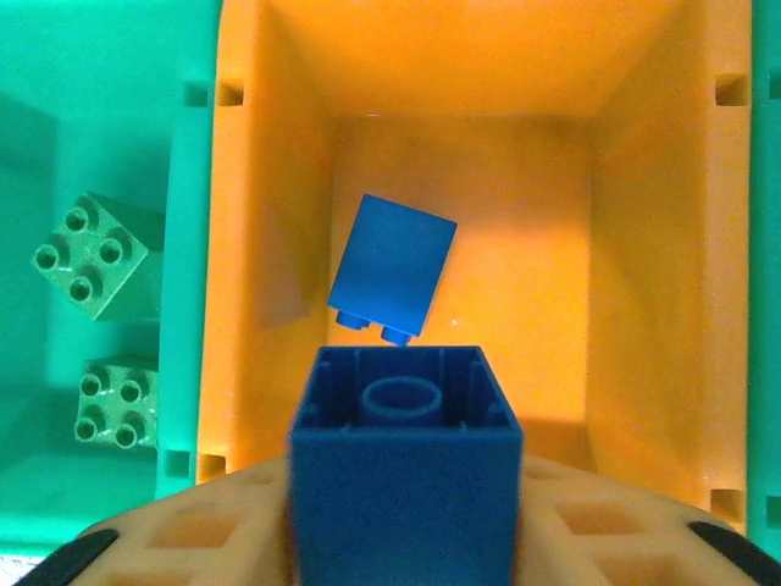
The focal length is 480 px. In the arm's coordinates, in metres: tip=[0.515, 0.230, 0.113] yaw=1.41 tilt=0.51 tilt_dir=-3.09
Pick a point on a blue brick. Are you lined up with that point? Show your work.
Blue brick: pixel (405, 470)
Spot straight below the gripper: (400, 474)
Offset right in the image ≈ 0.004 m
Offset up in the image ≈ 0.010 m
Image right, in the arm's axes = (cos(yaw), sin(yaw)) = (cos(1.41), sin(1.41)) = (0.160, 0.987)
Image up, in the arm's axes = (-sin(yaw), cos(yaw)) = (-0.987, 0.160)
Move = offset right * image right + offset up * image up = 0.004 * (0.160, 0.987) + 0.010 * (-0.987, 0.160) = (-0.009, 0.006) m
Target = tip + move = (0.515, 0.230) + (-0.009, 0.006) = (0.506, 0.236) m
Length of the move = sqrt((-0.009)^2 + 0.006^2) = 0.011 m
Lined up (within 0.02 m)? 0.011 < 0.02, so yes
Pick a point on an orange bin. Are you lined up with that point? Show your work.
Orange bin: pixel (635, 244)
Spot straight below the gripper: (400, 474)
Offset right in the image ≈ 0.065 m
Offset up in the image ≈ 0.051 m
Image right, in the arm's axes = (cos(yaw), sin(yaw)) = (cos(1.41), sin(1.41)) = (0.160, 0.987)
Image up, in the arm's axes = (-sin(yaw), cos(yaw)) = (-0.987, 0.160)
Move = offset right * image right + offset up * image up = 0.065 * (0.160, 0.987) + 0.051 * (-0.987, 0.160) = (-0.040, 0.072) m
Target = tip + move = (0.515, 0.230) + (-0.040, 0.072) = (0.475, 0.302) m
Length of the move = sqrt((-0.040)^2 + 0.072^2) = 0.082 m
Lined up (within 0.02 m)? 0.082 >= 0.02, so no
